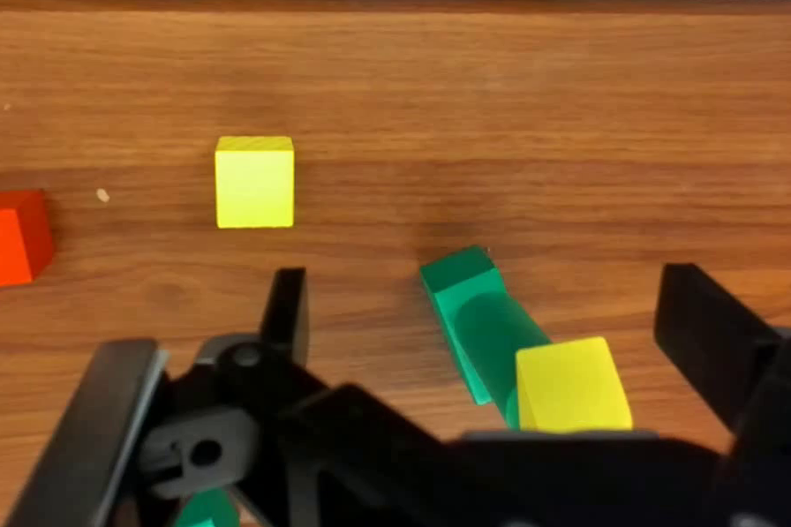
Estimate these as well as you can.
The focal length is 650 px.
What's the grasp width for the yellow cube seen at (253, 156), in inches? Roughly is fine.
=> ~1 in
